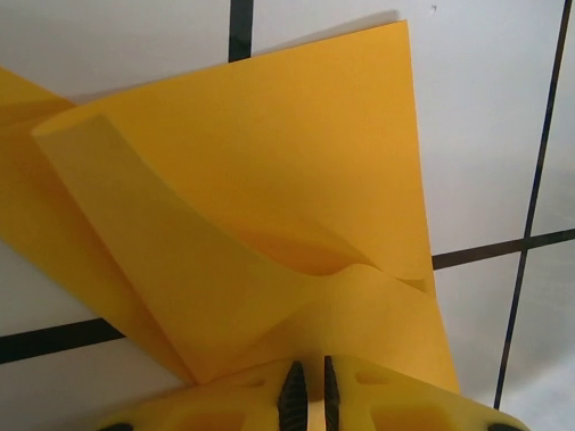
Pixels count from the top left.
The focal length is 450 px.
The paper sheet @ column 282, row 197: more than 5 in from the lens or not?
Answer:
No
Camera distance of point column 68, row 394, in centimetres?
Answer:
It's 7 cm away.
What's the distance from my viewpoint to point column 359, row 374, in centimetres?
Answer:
Somewhere near 8 cm.
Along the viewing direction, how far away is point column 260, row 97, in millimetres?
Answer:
Its depth is about 74 mm.
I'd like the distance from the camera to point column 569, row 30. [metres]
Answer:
Around 0.12 m.
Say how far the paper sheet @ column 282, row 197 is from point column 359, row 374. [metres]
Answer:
Roughly 0.03 m in a straight line.
